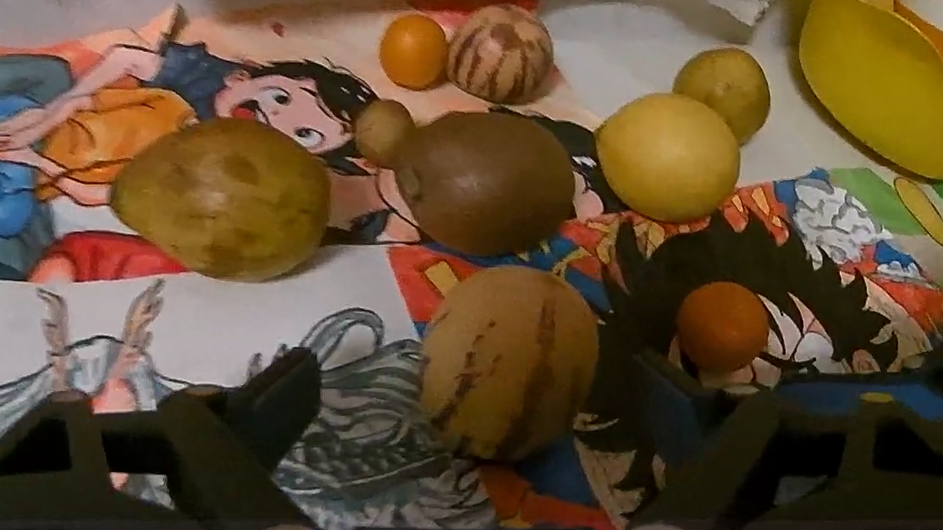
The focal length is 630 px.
When shrinking the frame from the left edge only, which survives the crop longest, the small orange at column 722, row 324 or the tan striped melon? -> the small orange
If your eyes travel up the frame, which of the yellow lemon or the tan striped melon is the final one they meet? -> the yellow lemon
In a horizontally flipped copy of this photo, is the brown fruit at column 485, row 183 to the right or left of the green-brown fruit at column 224, row 197? -> left
Zoomed in at the top of this image and scrolling down, which of the tan striped melon or the brown fruit at column 485, row 183 comes into view first? -> the brown fruit
Suppose the tan striped melon is centered in the frame; which way should the camera turn to center the yellow lemon instead, right or left? -> right
Hauling the yellow lemon over to the green-brown fruit at column 224, row 197, which side of the yellow lemon is the leading side, left or right? -> left
